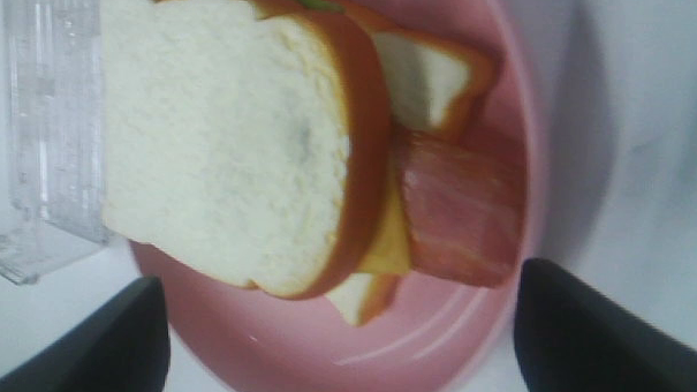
If you want to line up with the top slice near column 233, row 141, is it a left or a right move?
The answer is left.
How far in front of the tool tip does the top slice near column 233, row 141 sit along the tool axis, ignoring sideways offset? Answer in millimetres.
Still 78 millimetres.
